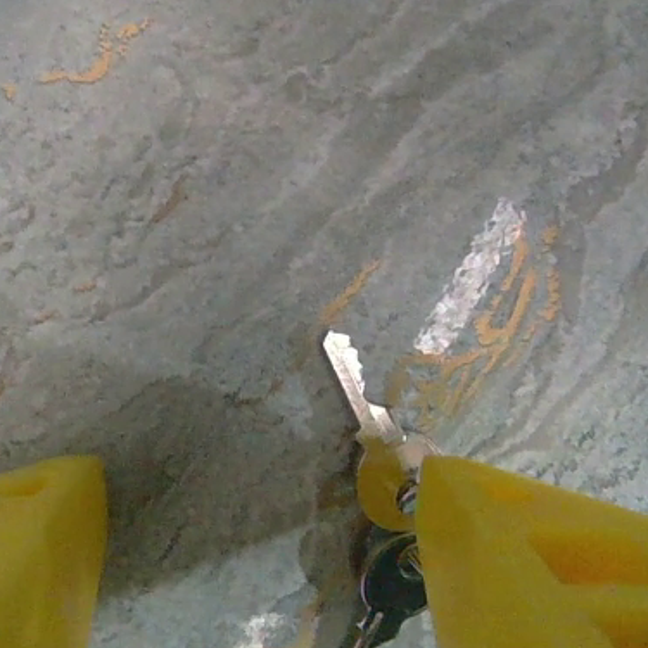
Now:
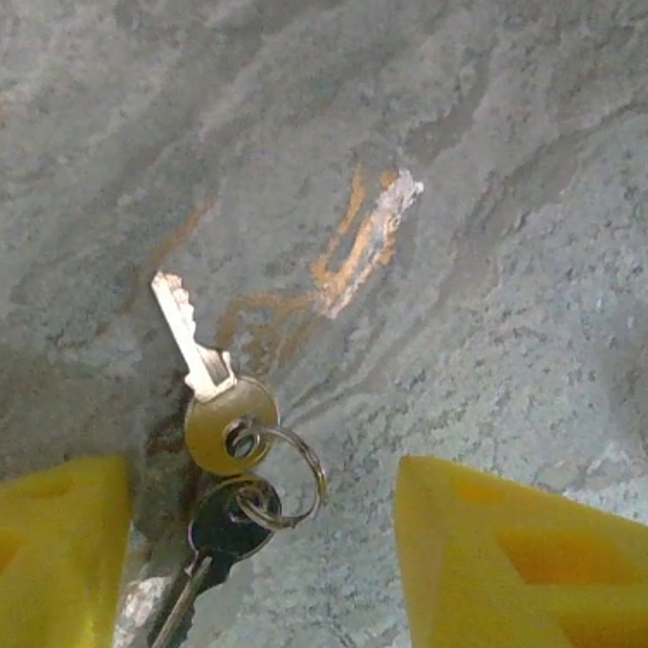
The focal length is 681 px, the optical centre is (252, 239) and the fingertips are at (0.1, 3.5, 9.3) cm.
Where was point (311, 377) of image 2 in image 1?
[478, 433]
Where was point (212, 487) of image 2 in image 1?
[382, 542]
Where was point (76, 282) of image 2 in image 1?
[252, 342]
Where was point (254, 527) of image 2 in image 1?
[424, 583]
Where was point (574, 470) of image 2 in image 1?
out of view
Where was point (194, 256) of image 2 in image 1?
[361, 316]
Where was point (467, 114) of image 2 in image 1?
[630, 167]
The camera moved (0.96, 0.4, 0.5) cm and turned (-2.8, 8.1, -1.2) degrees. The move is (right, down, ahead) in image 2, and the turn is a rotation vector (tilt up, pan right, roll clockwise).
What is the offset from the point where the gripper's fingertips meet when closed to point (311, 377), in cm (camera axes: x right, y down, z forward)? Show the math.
Match in image 1: (478, 433)
Lens distortion: small
With the camera's turn undone = (478, 433) rotated by (2.8, -8.1, 1.2) degrees = (370, 395)
Disparity in x = 370 - 311 = 59 px
Pixels from centre = 370 - 252 = 118 px
Depth = (focal length * move right - pixels from centre * move ahead) / disparity = (681 * 0.96 - 118 * 0.5) / 59 = (653.76 - 59) / 59 = 594.76 / 59 = 10.1 cm
Right of the camera = (x - centre x) * depth / focal length = (311 - 252) * 10.1 / 681 = 0.9 cm
Down from the camera = (y - centre y) * depth / focal length = (377 - 239) * 10.1 / 681 = 2.0 cm
Offset = (right, down, depth) - fingertips = (0.9, 2.0, 10.1) - (0.1, 3.5, 9.3) = (0.8, -1.5, 0.8) cm
Would the fingertips close on that exact spot? maybe
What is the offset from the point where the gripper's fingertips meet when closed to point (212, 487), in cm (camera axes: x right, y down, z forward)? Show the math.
Match in image 1: (382, 542)
Lens distortion: small
With the camera's turn undone = (382, 542) rotated by (2.8, -8.1, 1.2) degrees = (277, 500)
Disparity in x = 277 - 212 = 65 px
Pixels from centre = 277 - 252 = 25 px
Depth = (focal length * move right - pixels from centre * move ahead) / disparity = (681 * 0.96 - 25 * 0.5) / 65 = (653.76 - 12.5) / 65 = 641.26 / 65 = 9.9 cm
Right of the camera = (x - centre x) * depth / focal length = (212 - 252) * 9.9 / 681 = -0.6 cm
Down from the camera = (y - centre y) * depth / focal length = (487 - 239) * 9.9 / 681 = 3.6 cm
Offset = (right, down, depth) - fingertips = (-0.6, 3.6, 9.9) - (0.1, 3.5, 9.3) = (-0.7, 0.1, 0.6) cm
Would the fingertips close on that exact spot? yes
